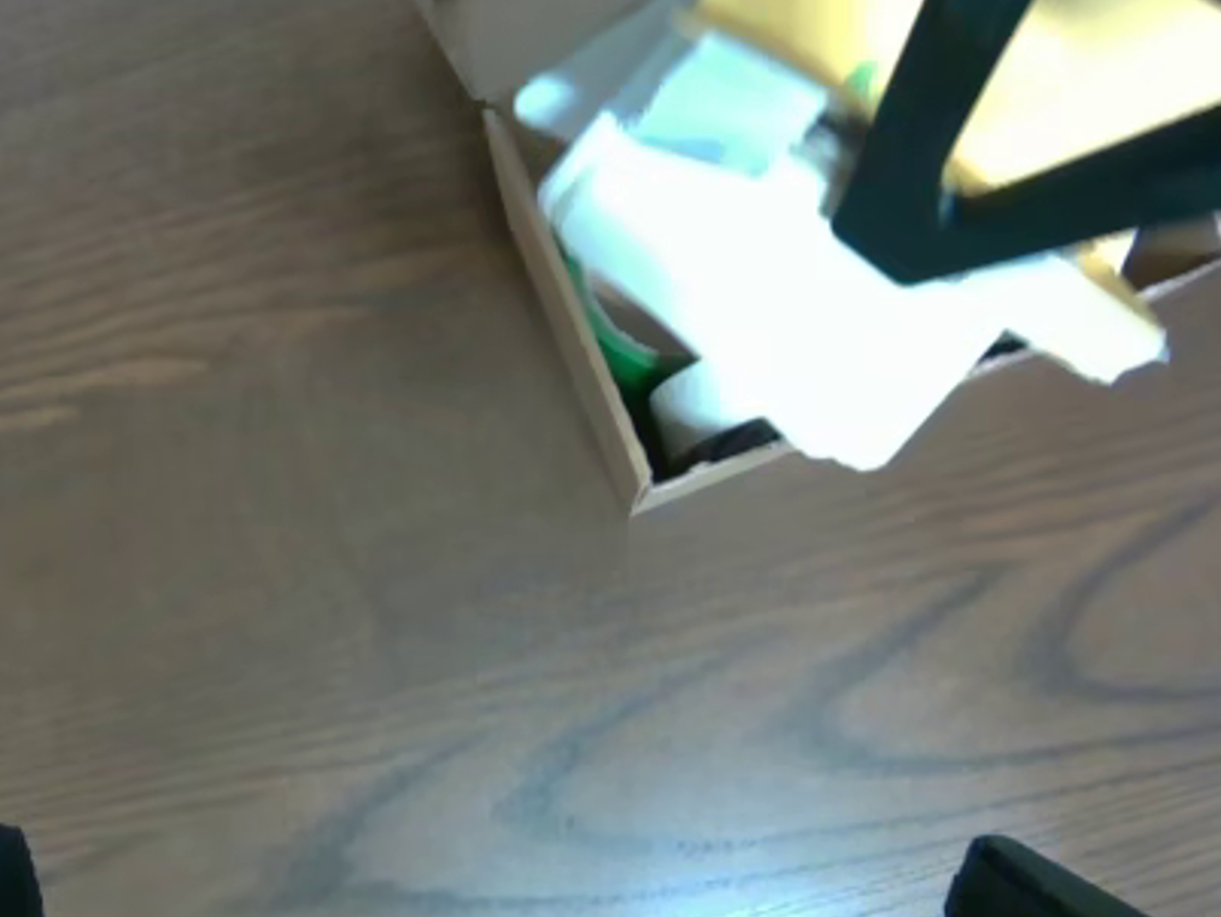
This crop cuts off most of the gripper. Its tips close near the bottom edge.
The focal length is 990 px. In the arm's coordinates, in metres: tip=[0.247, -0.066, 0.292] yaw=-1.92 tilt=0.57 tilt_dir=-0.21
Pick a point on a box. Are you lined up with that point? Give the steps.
Box: pixel (487, 50)
Where the gripper would land: (547, 701)
Gap right in the picture ≈ -0.018 m
Gap up in the picture ≈ 0.215 m
Picture right, in the arm's axes = (cos(yaw), sin(yaw)) = (cos(-1.92), sin(-1.92)) = (-0.342, -0.940)
Picture up, in the arm's axes = (-sin(yaw), cos(yaw)) = (0.940, -0.342)
Move = gap right × picture right + gap up × picture up = -0.018 × (-0.342, -0.940) + 0.215 × (0.940, -0.342) = (0.208, -0.057) m
Target = tip + move = (0.247, -0.066) + (0.208, -0.057) = (0.455, -0.123) m
Length of the move = √(0.208² + (-0.057)²) = 0.216 m
Lined up (within 0.02 m)? 0.216 ≥ 0.02, so no
